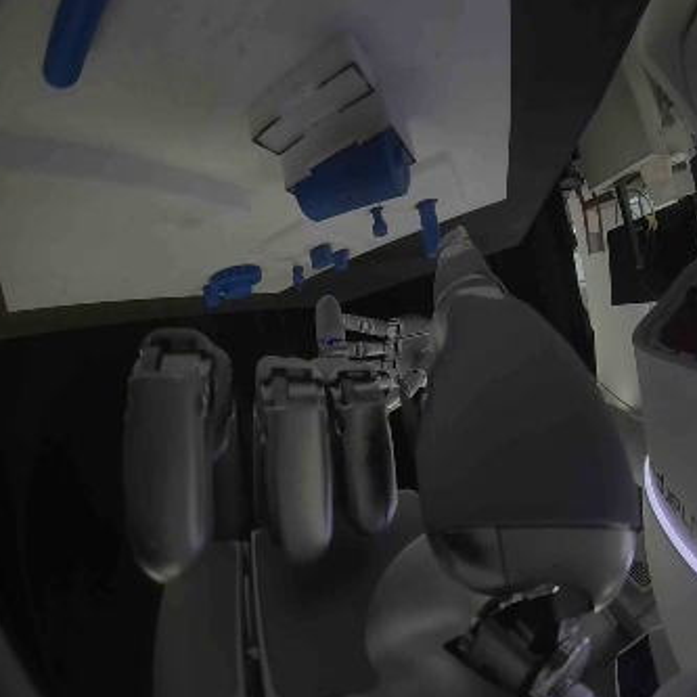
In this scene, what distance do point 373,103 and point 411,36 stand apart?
2.9 cm

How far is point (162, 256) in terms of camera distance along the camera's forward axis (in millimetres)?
200

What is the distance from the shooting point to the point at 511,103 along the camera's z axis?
0.13m

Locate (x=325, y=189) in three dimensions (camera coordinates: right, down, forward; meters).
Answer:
(-0.014, -0.067, 0.140)

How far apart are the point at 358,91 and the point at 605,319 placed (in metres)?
3.08

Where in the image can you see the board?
(256, 19)

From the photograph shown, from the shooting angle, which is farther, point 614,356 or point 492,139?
point 614,356

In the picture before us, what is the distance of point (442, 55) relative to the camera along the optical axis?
9.5cm

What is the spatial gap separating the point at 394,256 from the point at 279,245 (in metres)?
0.24

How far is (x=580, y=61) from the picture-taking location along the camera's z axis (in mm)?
87

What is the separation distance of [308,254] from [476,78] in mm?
244

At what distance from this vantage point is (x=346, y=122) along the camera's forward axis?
114mm

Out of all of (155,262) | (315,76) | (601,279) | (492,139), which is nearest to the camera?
(315,76)

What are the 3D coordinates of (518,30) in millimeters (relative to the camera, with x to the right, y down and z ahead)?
(71, -115, 78)

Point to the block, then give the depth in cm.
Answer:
(350, 176), 13.1 cm

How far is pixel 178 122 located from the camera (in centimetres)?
10.0

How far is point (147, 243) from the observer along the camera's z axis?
166 millimetres

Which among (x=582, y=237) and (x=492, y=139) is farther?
(x=582, y=237)

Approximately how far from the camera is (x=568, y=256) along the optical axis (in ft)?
4.06
